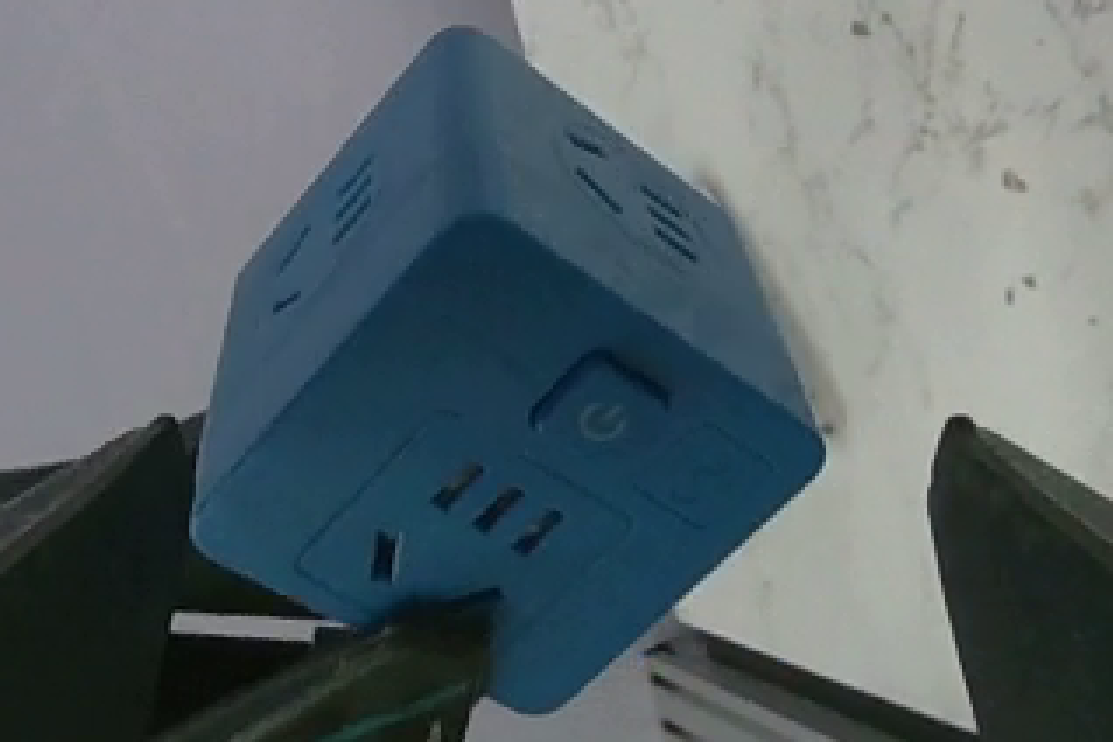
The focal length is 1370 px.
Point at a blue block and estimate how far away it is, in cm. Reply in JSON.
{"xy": [505, 379], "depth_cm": 15.5}
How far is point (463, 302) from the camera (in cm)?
14.9
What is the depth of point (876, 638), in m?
0.591
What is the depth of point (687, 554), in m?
0.171
